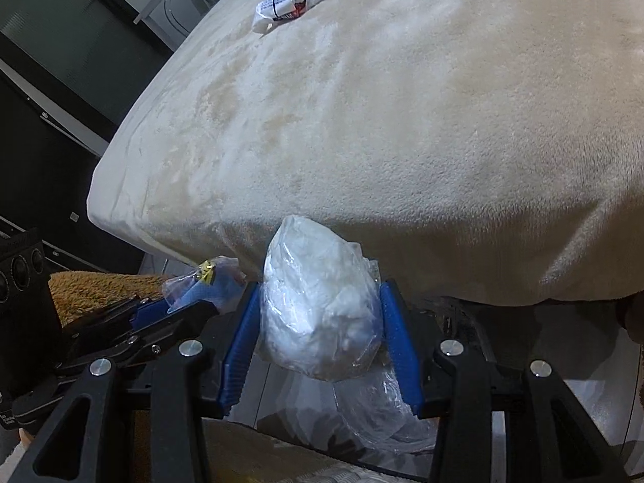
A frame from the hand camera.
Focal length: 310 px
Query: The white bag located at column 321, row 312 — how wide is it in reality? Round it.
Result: Around 0.04 meters, I'd say.
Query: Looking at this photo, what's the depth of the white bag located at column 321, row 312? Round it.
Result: The depth is 0.09 meters.
